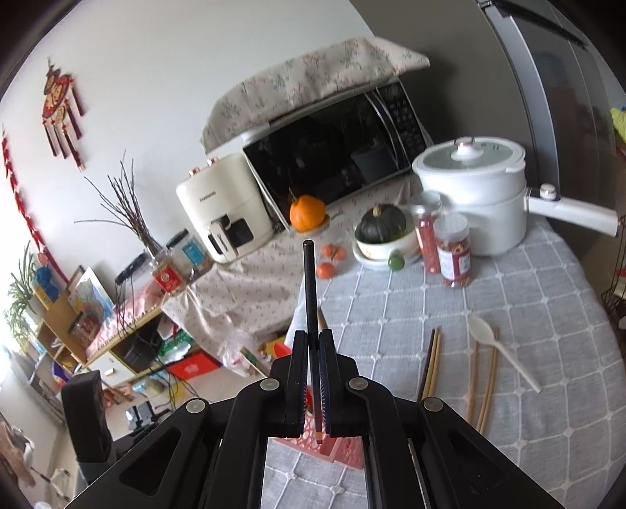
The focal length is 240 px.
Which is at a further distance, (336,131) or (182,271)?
(182,271)

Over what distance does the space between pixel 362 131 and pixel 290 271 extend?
44.6cm

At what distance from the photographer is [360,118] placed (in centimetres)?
48.9

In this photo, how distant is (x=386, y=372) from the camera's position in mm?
320

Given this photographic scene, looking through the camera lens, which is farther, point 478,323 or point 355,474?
point 478,323

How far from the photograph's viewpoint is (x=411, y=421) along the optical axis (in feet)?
0.200

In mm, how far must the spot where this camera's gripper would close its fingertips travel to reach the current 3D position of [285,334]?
685

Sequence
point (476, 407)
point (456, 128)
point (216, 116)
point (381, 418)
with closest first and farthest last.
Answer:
point (381, 418), point (476, 407), point (216, 116), point (456, 128)

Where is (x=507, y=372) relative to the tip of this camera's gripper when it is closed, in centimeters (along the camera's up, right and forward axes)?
(-8.9, 24.7, 8.8)

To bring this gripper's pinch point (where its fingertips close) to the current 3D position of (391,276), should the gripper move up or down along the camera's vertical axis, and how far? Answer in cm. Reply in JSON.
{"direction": "up", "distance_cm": 3.4}

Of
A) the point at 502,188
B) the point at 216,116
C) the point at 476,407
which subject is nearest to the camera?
the point at 476,407

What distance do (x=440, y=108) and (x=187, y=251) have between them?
0.945 m

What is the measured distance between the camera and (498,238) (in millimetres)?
330

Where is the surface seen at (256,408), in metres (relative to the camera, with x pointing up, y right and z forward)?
(-0.040, -0.018, 0.064)

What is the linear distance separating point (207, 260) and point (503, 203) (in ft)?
2.602

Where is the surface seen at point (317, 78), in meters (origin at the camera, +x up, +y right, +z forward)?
(0.449, 0.007, 0.416)

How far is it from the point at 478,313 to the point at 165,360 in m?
1.061

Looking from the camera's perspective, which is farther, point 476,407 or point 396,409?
point 476,407

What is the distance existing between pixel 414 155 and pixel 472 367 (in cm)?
53.3

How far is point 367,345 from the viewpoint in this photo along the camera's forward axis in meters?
0.374

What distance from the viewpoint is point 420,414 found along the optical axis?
6.1 cm

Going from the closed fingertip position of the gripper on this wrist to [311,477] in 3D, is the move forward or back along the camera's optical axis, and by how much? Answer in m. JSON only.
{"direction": "forward", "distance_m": 0.104}

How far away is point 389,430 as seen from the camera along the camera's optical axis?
2.10 inches

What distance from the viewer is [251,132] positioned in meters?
0.475

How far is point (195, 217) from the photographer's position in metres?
0.631

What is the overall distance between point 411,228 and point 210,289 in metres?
0.596

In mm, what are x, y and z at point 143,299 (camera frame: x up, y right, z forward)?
(-95, -687, 783)
